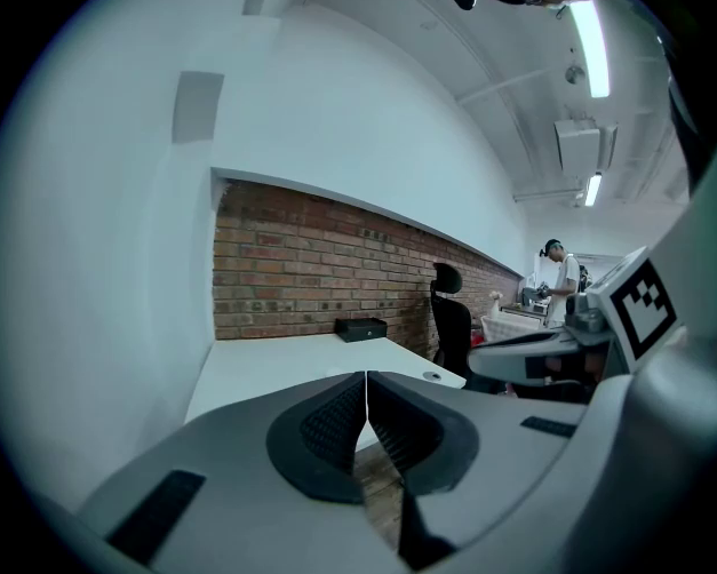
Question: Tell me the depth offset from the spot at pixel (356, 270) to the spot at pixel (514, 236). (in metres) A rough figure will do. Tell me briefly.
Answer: Just about 1.42m.

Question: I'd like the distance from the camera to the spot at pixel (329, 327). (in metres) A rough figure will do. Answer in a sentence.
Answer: It's about 0.88m away.

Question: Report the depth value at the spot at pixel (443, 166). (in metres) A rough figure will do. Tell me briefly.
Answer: Around 1.05m.

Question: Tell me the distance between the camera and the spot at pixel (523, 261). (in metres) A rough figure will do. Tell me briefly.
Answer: 3.00m or so.

